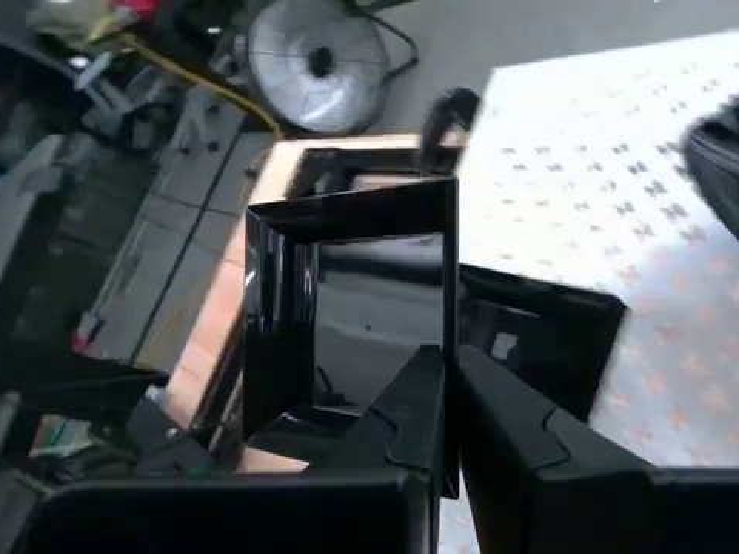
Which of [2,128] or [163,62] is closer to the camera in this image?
[163,62]

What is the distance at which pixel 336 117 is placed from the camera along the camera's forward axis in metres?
1.78

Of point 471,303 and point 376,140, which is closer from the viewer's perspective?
point 471,303

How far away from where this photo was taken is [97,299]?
11.065 feet

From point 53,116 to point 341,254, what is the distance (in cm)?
357.1

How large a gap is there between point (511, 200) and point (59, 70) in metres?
3.14

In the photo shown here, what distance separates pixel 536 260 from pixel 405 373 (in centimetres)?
11.3

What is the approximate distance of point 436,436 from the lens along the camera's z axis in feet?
0.22

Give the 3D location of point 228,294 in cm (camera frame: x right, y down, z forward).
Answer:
(-16.3, 2.1, 59.3)

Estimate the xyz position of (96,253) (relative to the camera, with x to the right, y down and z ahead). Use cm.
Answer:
(-177.2, -15.5, 335.5)

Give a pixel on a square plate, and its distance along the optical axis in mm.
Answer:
(350, 300), 133 mm

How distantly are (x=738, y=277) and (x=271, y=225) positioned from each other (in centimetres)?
13.2

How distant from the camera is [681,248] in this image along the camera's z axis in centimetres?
14.8

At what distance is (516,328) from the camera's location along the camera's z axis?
15.5 cm

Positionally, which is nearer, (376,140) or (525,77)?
(525,77)

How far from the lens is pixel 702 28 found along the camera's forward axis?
1214 millimetres

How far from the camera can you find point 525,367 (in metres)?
0.15

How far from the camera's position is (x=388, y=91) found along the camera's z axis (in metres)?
2.03
